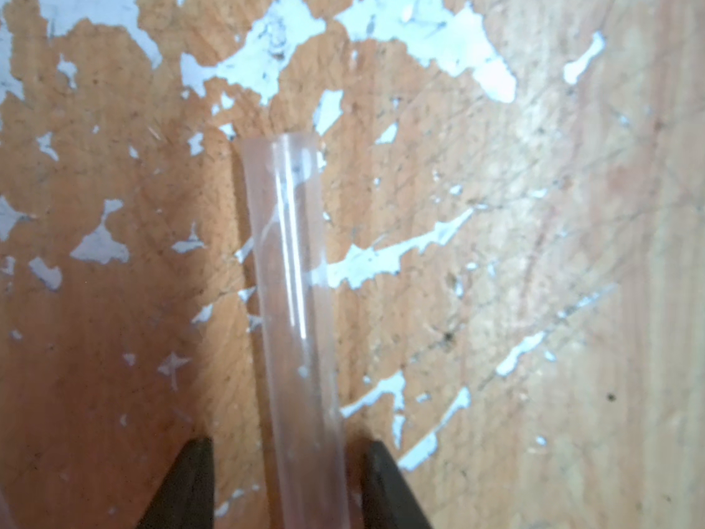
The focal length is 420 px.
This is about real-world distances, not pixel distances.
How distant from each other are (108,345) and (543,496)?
0.341 ft

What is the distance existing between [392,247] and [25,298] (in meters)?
0.087

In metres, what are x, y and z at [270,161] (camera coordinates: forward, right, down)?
(0.088, -0.018, -0.021)

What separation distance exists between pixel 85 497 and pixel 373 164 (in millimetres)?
102

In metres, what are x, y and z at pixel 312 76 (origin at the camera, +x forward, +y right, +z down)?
(0.086, -0.009, -0.038)

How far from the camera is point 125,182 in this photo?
0.087 metres

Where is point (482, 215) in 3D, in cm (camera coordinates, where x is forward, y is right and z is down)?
(9.3, 2.7, -1.0)

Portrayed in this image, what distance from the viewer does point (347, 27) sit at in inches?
3.33

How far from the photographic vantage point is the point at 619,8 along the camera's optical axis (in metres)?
0.087

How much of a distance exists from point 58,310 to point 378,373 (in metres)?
0.076

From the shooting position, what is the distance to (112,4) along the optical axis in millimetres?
80

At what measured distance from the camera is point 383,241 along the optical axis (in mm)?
93

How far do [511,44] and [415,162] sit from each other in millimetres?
29

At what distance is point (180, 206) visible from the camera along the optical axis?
0.089 m

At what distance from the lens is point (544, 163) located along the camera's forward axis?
92mm

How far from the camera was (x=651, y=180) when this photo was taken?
0.308ft

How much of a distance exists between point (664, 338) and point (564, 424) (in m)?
0.026

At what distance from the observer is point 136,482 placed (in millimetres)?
100
